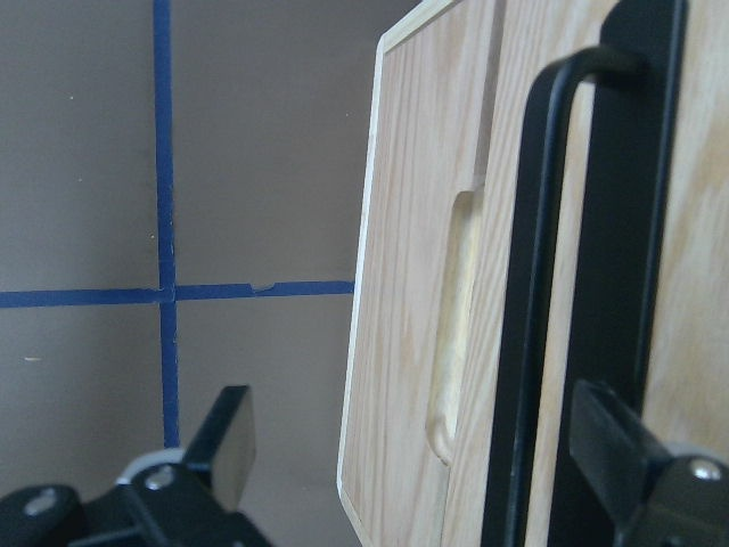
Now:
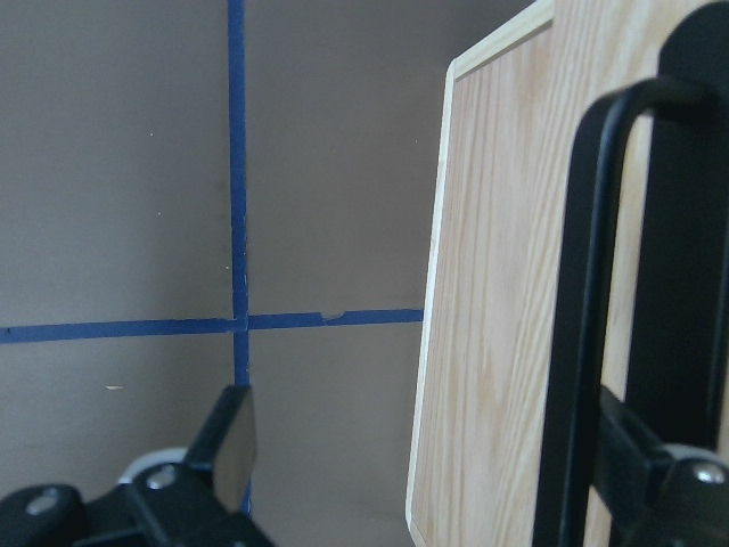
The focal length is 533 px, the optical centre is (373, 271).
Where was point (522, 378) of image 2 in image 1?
[437, 338]
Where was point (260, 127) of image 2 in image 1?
[186, 94]
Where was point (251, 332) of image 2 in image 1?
[178, 302]
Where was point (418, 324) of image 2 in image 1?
[349, 295]
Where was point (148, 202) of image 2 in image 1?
[68, 168]
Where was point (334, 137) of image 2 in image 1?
[263, 107]
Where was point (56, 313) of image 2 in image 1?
out of view
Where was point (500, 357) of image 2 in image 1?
[419, 320]
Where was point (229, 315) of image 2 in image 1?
[155, 285]
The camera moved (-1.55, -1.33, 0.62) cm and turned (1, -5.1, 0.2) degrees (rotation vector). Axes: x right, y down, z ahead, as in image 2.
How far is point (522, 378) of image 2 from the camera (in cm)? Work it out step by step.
Match in image 1: (437, 338)
Lens distortion: small
With the camera's turn undone = (437, 338) rotated by (-1, 5.1, -0.2) degrees = (486, 348)
Shift in x = 486 - 522 = -36 px
Pixels from centre = 486 - 373 = 113 px
Depth = (focal length · move right - pixels from centre · move ahead) / shift = (533 · (-1.55) - 113 · 0.62) / (-36) = (-826.15 - 70.06) / (-36) = -896.21 / (-36) = 24.9 cm
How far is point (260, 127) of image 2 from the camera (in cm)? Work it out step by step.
Match in image 1: (186, 94)
Lens distortion: small
With the camera's turn undone = (186, 94) rotated by (-1, 5.1, -0.2) degrees = (238, 109)
Shift in x = 238 - 260 = -22 px
Pixels from centre = 238 - 373 = -135 px
Depth = (focal length · move right - pixels from centre · move ahead) / shift = (533 · (-1.55) - (-135) · 0.62) / (-22) = (-826.15 - (-83.7)) / (-22) = -742.45 / (-22) = 33.7 cm
